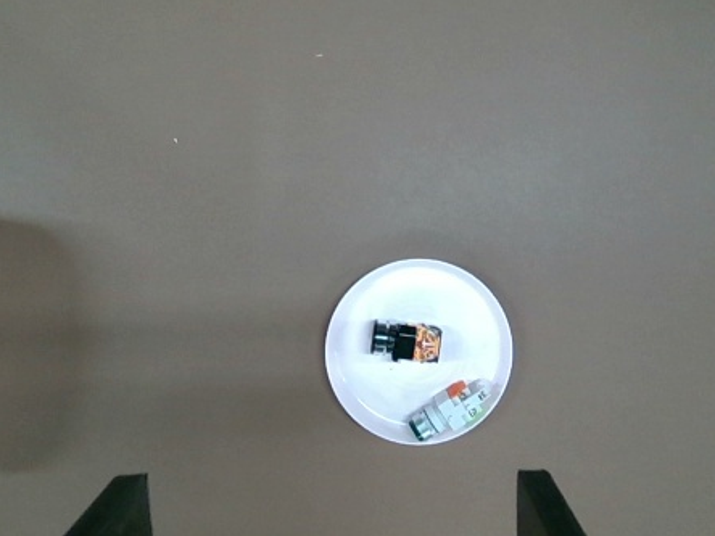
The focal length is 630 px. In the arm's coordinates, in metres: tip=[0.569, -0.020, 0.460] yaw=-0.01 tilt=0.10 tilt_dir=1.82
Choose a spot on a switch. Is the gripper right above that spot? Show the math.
Switch: pixel (408, 340)
Going straight down, the gripper lands at: (371, 308)
Error right in the image ≈ 0.035 m
Error up in the image ≈ -0.031 m
Image right, in the arm's axes = (cos(yaw), sin(yaw)) = (cos(-0.01), sin(-0.01)) = (1.000, -0.010)
Image up, in the arm's axes = (-sin(yaw), cos(yaw)) = (0.010, 1.000)
Move = error right · image right + error up · image up = 0.035 · (1.000, -0.010) + (-0.031) · (0.010, 1.000) = (0.035, -0.031) m
Target = tip + move = (0.569, -0.020) + (0.035, -0.031) = (0.604, -0.051) m
Length of the move = √(0.035² + (-0.031)²) = 0.047 m
Lined up (within 0.02 m)? 0.047 ≥ 0.02, so no
